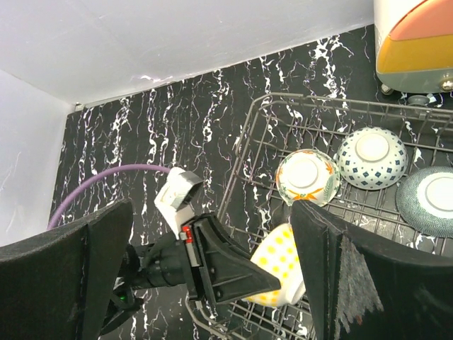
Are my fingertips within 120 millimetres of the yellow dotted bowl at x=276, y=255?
no
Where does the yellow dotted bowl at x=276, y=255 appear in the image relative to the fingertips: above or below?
below
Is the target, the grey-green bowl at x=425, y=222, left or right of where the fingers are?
right
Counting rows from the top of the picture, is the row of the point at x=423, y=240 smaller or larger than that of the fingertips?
larger
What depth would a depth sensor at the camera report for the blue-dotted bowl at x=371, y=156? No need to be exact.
459 millimetres
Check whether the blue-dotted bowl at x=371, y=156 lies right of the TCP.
yes
